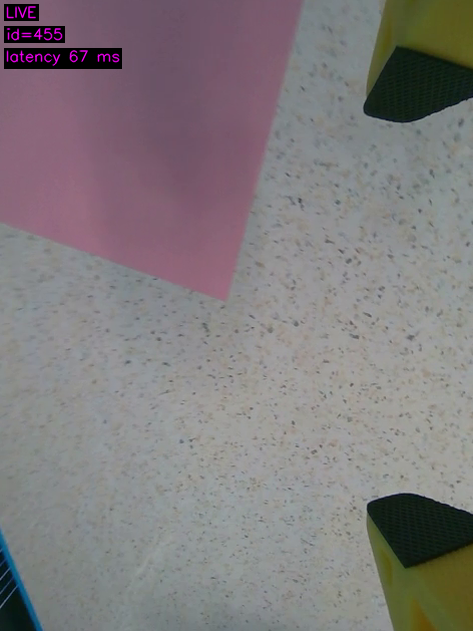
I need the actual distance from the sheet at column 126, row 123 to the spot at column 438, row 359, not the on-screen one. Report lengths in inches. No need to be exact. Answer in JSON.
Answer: {"answer_in": 9}
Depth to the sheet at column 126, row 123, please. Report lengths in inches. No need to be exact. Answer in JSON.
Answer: {"answer_in": 9}
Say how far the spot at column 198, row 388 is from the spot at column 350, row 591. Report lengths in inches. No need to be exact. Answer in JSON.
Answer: {"answer_in": 9}
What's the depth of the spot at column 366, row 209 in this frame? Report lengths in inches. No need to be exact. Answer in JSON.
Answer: {"answer_in": 8}
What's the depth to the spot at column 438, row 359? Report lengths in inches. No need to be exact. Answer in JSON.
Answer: {"answer_in": 9}
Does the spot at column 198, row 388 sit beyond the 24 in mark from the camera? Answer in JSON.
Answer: {"answer": false}
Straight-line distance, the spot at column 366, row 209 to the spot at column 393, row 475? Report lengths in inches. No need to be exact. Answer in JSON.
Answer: {"answer_in": 7}
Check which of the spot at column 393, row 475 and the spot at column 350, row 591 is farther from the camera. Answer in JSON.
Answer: {"answer": "spot at column 350, row 591"}
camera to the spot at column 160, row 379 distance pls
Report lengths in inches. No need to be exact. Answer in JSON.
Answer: {"answer_in": 12}
